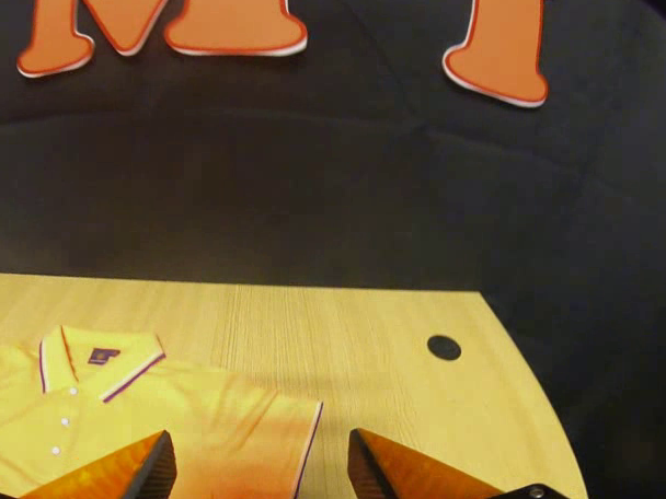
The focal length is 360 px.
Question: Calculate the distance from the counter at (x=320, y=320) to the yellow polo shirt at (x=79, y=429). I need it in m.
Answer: It's about 0.332 meters.

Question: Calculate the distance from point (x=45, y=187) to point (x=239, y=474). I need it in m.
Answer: It's about 0.469 meters.

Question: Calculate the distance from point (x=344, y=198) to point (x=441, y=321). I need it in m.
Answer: It's about 0.245 meters.

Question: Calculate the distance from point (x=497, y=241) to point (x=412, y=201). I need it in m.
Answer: It's about 0.170 meters.

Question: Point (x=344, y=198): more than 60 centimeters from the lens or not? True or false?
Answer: false

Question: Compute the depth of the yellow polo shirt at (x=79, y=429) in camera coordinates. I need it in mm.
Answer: That's 221 millimeters.

